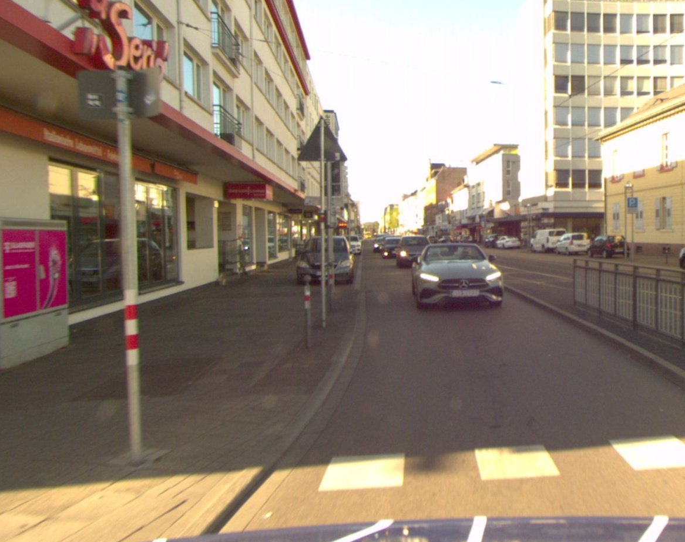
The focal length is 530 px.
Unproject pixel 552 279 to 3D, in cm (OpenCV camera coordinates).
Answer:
(742, 32, 1747)

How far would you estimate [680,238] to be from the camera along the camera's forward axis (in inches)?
1102

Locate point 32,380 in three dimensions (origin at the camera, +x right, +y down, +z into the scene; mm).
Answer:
(-3385, 1251, 7476)

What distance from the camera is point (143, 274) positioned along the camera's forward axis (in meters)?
13.8

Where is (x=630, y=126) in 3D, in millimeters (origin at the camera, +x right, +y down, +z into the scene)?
(19644, -9804, 32406)

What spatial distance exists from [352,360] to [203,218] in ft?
36.5

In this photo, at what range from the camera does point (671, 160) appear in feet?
95.0

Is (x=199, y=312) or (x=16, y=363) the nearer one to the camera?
(x=16, y=363)

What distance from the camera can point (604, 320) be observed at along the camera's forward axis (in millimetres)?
8179

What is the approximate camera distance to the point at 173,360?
319 inches

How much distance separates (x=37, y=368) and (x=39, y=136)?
300 centimetres

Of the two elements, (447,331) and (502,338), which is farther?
(447,331)

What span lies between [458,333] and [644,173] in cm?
3018

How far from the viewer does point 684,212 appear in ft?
90.3

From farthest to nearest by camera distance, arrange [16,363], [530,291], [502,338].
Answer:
[530,291] > [502,338] > [16,363]

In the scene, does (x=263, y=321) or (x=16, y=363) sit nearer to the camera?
(x=16, y=363)

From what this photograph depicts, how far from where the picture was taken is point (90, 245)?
11.3 m

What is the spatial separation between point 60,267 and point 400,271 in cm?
1747

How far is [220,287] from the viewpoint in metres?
18.2

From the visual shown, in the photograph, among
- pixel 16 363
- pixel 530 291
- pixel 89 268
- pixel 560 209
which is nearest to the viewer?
pixel 16 363

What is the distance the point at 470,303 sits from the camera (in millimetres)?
10234

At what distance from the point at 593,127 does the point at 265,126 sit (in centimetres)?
3772

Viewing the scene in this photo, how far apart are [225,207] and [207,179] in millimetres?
3629
